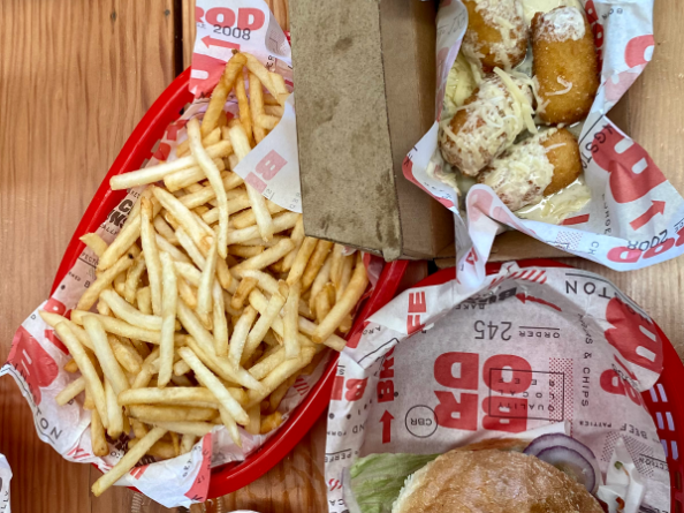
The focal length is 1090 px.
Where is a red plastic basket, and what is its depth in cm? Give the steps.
Position in the image: (105, 208)
Endpoints: (133, 131), (302, 436)
Size in the image = √((302 − 133)² + (436 − 131)²) = 349 px
Real size ≈ 16.0 cm
Distance = focal length × real size / size in the image = 1090 × 16.0 / 349 = 50.0 cm
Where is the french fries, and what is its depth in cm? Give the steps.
Position in the image: (204, 292)
Endpoints: (100, 492), (280, 77)
Size in the image = √((280 − 100)² + (492 − 77)²) = 452 px
Real size ≈ 21.0 cm
Distance = focal length × real size / size in the image = 1090 × 21.0 / 452 = 50.6 cm
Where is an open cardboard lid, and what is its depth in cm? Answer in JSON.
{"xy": [352, 4], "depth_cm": 44.0}
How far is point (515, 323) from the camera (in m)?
0.497
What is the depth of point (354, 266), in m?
0.500
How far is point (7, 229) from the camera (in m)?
0.572
